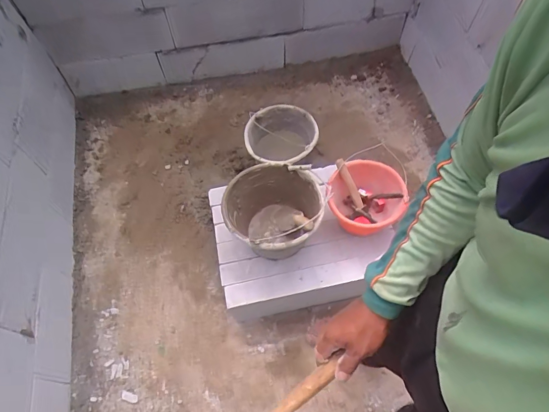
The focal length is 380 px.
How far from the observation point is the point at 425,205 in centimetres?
49.5

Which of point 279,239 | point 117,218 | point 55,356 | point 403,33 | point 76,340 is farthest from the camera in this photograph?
point 403,33

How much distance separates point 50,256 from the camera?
1.289 meters

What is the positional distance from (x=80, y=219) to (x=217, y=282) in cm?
60.8

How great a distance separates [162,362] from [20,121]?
943 millimetres

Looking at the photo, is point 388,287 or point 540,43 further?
point 388,287

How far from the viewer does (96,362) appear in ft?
4.181

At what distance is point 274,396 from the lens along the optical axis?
1206 mm

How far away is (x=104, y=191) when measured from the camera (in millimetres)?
1592

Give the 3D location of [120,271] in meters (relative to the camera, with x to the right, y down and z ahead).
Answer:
(-0.572, 0.242, 1.421)

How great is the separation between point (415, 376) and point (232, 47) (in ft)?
5.590

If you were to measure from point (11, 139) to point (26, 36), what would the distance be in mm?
498

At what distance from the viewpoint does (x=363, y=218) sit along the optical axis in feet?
3.897

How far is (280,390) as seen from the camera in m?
1.213

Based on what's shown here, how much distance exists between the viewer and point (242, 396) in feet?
4.023

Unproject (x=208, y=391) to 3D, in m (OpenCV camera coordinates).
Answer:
(-0.212, 0.596, 1.226)

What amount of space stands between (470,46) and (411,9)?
509 mm

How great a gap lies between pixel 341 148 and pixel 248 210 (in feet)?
2.261

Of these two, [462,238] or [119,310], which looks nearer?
[462,238]

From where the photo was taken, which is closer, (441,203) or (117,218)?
(441,203)

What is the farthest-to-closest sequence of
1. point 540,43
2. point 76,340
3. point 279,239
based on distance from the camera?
point 76,340 > point 279,239 > point 540,43

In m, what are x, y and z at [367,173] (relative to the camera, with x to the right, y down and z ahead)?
(0.298, -0.104, 1.225)

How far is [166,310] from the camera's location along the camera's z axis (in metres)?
1.359
